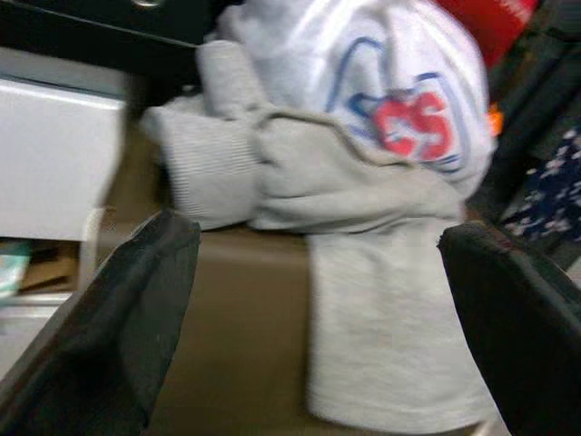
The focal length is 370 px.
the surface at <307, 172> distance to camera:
23.1 cm
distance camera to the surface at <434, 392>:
24.5 cm
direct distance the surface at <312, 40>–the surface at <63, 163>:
24.2 cm
